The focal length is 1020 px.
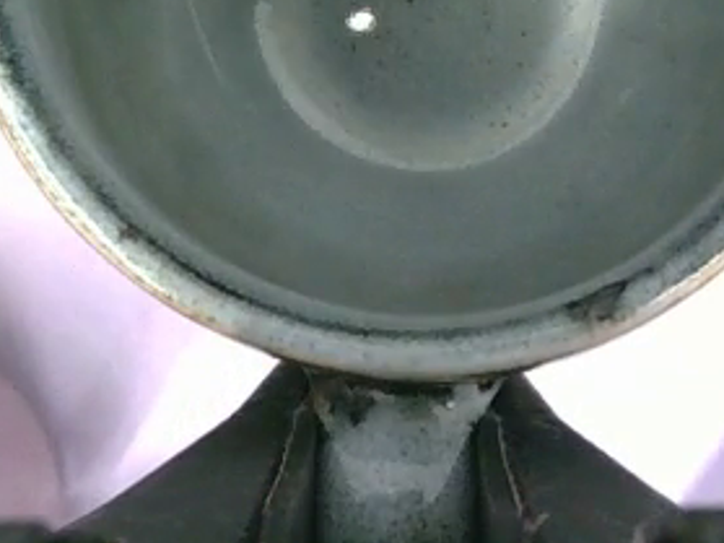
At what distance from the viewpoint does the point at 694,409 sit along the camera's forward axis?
21.8 centimetres

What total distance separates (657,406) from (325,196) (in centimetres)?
12.7

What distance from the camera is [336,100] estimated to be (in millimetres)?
125

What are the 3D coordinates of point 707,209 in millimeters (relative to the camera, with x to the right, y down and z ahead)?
(32, -6, 92)

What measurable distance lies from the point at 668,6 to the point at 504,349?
49 millimetres

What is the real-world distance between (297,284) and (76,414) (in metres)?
0.12

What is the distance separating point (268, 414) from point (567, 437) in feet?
0.10

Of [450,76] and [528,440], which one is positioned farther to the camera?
[450,76]

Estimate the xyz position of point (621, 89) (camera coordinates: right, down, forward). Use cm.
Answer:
(3.0, -2.1, 11.6)

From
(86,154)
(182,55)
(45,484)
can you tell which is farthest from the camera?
(45,484)

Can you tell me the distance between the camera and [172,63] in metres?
0.11

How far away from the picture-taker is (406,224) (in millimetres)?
117

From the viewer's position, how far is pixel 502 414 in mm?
109

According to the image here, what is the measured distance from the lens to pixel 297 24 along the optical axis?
0.12m

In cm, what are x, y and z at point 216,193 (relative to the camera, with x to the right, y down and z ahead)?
(-1.5, -0.8, 11.0)

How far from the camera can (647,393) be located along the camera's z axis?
0.22 meters

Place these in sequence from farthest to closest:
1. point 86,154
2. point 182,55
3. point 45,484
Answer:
point 45,484
point 182,55
point 86,154

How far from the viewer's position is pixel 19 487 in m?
0.19

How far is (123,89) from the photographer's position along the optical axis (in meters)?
0.11

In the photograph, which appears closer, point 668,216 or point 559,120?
point 668,216

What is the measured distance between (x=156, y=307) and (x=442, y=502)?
11.5 centimetres

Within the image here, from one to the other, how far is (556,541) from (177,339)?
0.14 meters

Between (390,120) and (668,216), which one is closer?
(668,216)
